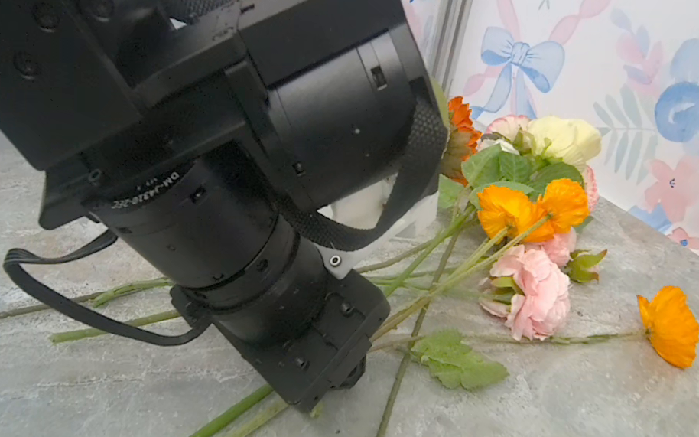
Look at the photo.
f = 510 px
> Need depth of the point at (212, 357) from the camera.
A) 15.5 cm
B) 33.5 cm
B
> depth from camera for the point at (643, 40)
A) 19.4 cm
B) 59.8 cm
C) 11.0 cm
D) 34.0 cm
B
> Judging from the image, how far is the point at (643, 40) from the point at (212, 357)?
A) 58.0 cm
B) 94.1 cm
A
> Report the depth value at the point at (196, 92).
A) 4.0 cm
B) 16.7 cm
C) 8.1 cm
B
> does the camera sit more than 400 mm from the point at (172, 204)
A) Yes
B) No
B
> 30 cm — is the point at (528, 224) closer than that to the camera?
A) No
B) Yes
A
